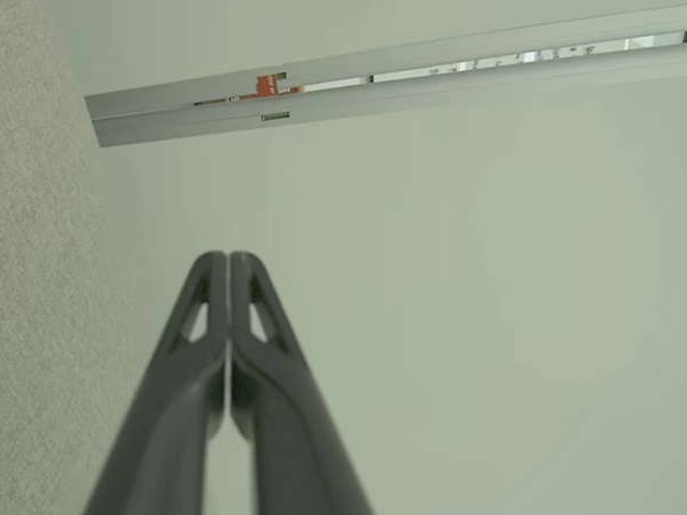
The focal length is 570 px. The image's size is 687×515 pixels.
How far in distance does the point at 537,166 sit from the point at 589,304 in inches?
10.18

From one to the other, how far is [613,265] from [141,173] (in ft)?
2.23

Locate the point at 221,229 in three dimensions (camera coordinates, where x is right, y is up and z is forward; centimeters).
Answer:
(-17.0, 4.2, 79.1)

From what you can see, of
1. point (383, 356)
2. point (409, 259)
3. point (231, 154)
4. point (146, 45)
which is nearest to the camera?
point (146, 45)

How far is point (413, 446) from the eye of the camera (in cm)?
108.1

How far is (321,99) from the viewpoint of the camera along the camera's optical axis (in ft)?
2.31

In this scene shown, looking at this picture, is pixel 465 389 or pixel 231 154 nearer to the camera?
pixel 231 154

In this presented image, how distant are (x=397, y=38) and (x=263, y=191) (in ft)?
0.83

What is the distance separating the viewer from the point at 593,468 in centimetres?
115.6

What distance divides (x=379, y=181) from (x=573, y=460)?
2.266 ft

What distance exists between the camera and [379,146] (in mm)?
752

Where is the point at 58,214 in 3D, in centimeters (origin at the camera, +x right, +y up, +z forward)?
(-15.9, 2.5, 29.3)

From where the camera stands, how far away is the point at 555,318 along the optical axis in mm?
942

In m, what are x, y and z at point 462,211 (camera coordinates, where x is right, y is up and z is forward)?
(0.158, 0.066, 0.819)

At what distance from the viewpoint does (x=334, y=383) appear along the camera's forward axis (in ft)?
3.19

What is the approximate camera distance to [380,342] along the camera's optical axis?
0.94 m

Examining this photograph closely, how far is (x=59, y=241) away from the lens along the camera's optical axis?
0.29m

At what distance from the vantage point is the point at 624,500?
1.22 m

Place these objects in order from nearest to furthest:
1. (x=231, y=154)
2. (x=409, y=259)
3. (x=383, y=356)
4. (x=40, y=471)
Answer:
(x=40, y=471), (x=231, y=154), (x=409, y=259), (x=383, y=356)

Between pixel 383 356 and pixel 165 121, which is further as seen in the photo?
pixel 383 356

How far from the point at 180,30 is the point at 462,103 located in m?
0.35

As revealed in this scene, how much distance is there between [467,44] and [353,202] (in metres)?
0.24

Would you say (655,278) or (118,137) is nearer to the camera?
(118,137)
